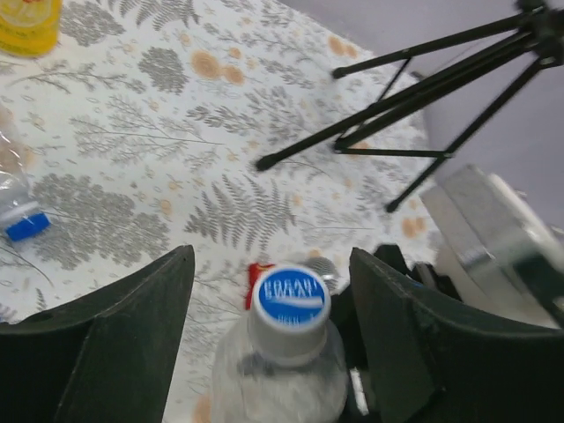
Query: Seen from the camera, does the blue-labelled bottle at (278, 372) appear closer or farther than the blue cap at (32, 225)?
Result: Closer.
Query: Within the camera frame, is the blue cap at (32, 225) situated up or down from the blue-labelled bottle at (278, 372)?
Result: Up.
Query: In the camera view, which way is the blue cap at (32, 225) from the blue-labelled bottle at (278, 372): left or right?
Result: Left.
